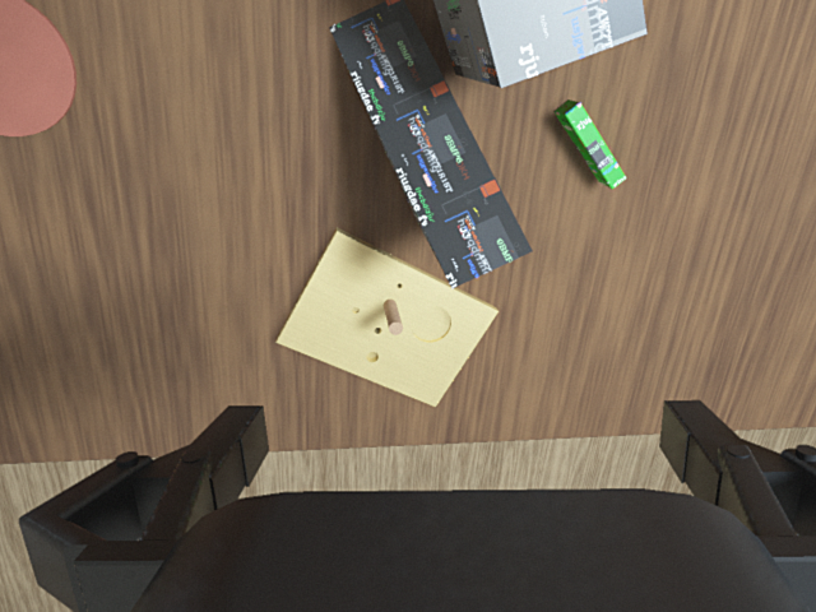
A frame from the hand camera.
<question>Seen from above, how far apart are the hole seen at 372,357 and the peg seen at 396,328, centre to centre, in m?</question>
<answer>roughly 0.050 m</answer>
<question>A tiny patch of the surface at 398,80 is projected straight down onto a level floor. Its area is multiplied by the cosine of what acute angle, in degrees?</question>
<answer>roughly 40°</answer>
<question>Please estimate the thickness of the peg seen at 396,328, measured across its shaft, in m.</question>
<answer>roughly 0.011 m</answer>
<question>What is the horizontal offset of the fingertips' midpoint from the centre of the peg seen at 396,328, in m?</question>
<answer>roughly 0.100 m</answer>
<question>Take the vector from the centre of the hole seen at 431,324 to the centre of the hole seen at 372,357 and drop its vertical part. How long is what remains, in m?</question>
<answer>roughly 0.057 m</answer>
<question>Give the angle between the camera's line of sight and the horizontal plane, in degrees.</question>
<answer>roughly 64°</answer>
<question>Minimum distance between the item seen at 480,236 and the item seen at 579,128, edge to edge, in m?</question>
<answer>roughly 0.076 m</answer>
